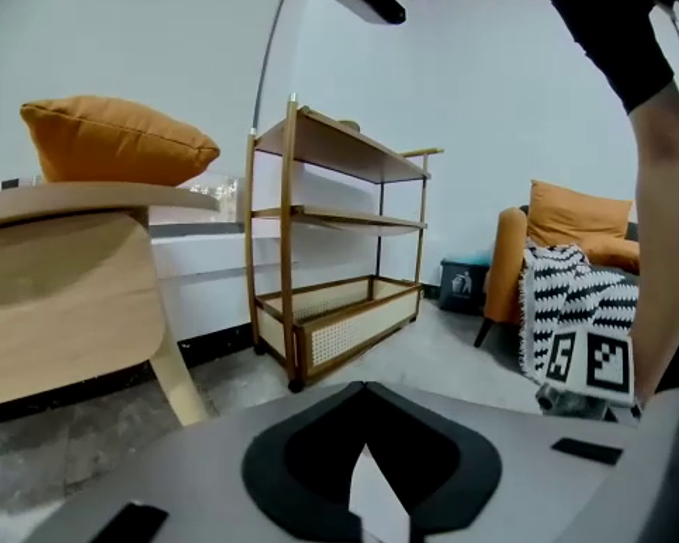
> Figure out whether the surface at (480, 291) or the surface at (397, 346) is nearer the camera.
The surface at (397, 346).
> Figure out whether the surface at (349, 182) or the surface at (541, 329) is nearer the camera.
The surface at (541, 329).
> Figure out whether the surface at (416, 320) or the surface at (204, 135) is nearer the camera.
The surface at (204, 135).
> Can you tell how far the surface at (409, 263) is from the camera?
1.402 m.
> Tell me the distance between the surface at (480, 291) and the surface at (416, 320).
0.397 m.
